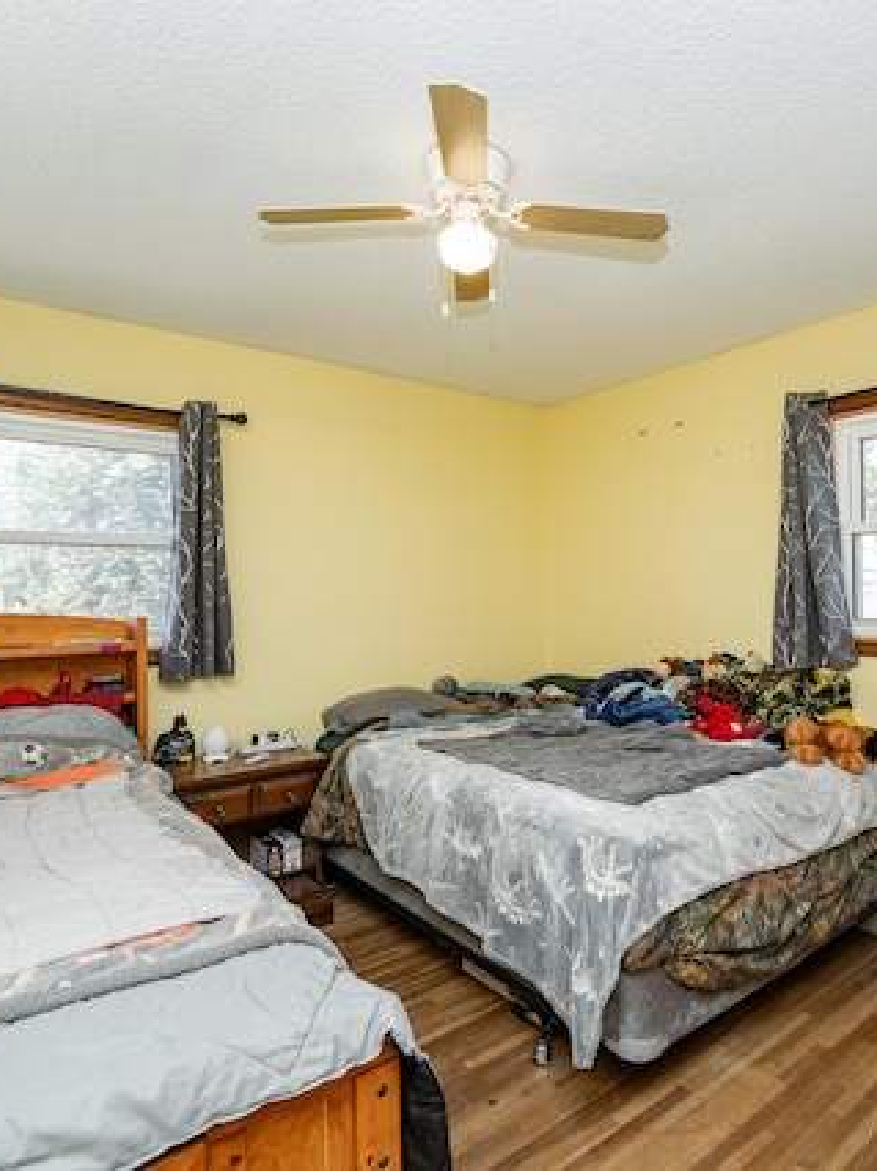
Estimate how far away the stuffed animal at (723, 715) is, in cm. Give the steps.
Opposite edges: (692, 706), (766, 731)
Real size ≈ 31.3 cm
Size in the image = √((766 − 692)² + (731 − 706)²) = 78 px
Focal length ≈ 730 px
Distance = focal length × real size / size in the image = 730 × 31.3 / 78 = 292.9 cm
